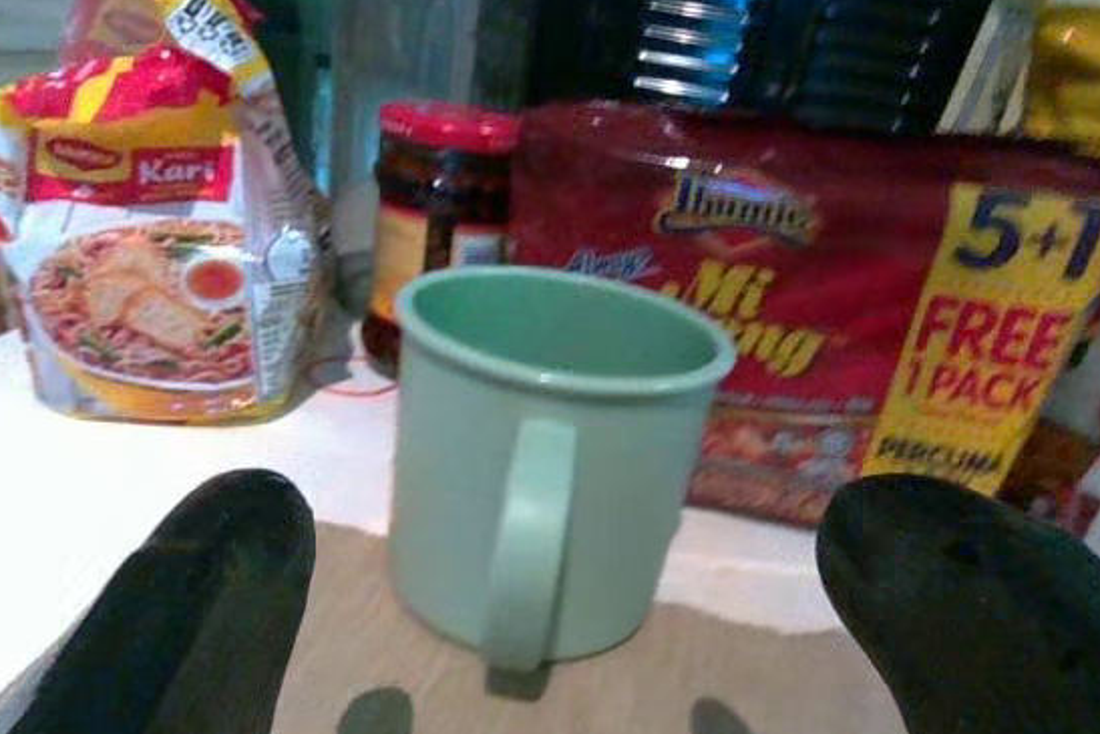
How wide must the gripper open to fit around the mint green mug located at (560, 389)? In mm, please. That'd be about 71 millimeters.
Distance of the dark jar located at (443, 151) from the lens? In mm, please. I'd say 304 millimeters.
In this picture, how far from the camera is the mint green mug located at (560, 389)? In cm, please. It's 16.7 centimeters away.
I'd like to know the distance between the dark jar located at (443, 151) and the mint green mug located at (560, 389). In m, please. 0.172 meters
